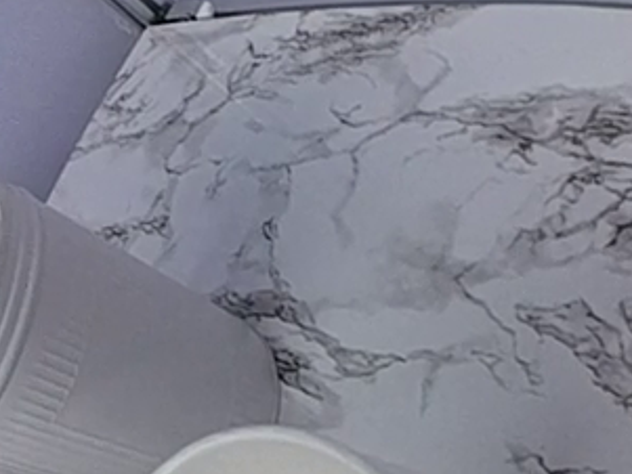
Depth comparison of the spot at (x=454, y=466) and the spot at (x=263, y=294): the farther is the spot at (x=263, y=294).
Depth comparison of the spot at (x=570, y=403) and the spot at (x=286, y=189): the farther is the spot at (x=286, y=189).
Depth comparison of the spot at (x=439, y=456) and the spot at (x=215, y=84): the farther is the spot at (x=215, y=84).
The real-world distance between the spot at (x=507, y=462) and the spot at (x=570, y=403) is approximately 0.031 metres.
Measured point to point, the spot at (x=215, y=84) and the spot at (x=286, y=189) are 0.128 metres apart.
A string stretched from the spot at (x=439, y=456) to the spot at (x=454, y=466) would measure 0.008 metres.
